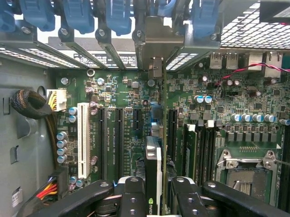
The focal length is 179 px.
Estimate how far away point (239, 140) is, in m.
0.211
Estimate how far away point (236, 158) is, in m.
0.216
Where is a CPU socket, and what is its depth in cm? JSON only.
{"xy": [246, 167], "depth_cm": 21.6}
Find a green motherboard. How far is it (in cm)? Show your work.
Location: (127, 104)
Endpoints: (59, 112), (284, 136)
Apparent size = sqrt((284 - 59)^2 + (136 - 112)^2) = 226 px
Actual size ≈ 27.2 cm
Distance = focal length * actual size / apparent size = 179 * 27.2 / 226 = 21.5 cm
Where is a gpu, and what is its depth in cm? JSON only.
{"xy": [153, 173], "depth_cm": 12.3}
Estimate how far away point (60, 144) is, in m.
0.205
